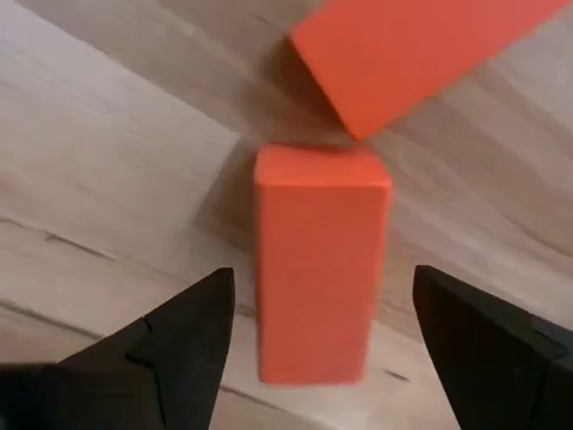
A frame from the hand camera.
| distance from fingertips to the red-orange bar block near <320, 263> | 0.022 m |
